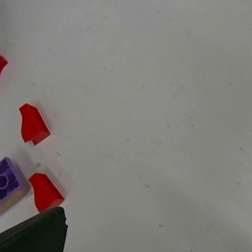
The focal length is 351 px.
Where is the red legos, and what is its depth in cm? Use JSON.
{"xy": [33, 123], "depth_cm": 31.3}
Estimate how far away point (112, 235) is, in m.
0.298
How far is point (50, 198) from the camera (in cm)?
30.0
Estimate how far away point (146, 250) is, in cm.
29.0
